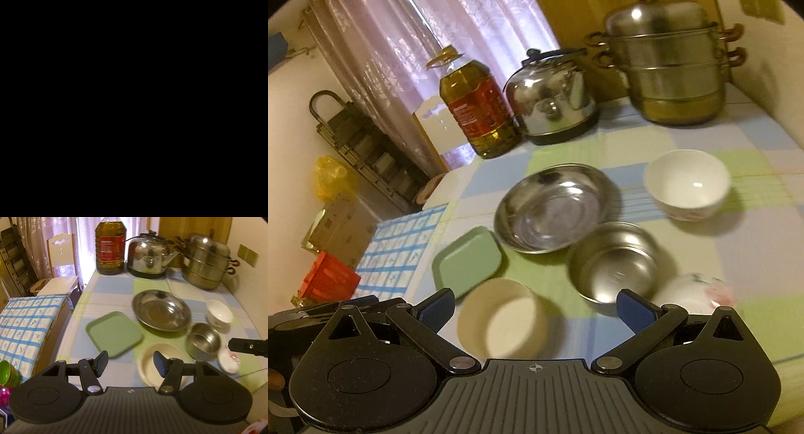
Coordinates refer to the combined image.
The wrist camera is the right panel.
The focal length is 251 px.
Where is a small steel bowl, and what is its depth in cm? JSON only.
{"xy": [615, 264], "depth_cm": 32.2}
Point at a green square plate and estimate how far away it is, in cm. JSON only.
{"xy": [467, 260], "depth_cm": 46.0}
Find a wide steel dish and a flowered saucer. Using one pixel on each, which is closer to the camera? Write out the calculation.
Wide steel dish: at (552, 207), depth: about 45.5 cm
Flowered saucer: at (692, 290), depth: about 24.7 cm
Comparison: 24.7 < 45.5
Answer: flowered saucer
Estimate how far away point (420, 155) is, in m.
2.130
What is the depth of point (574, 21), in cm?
50.0
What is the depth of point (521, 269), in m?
0.397
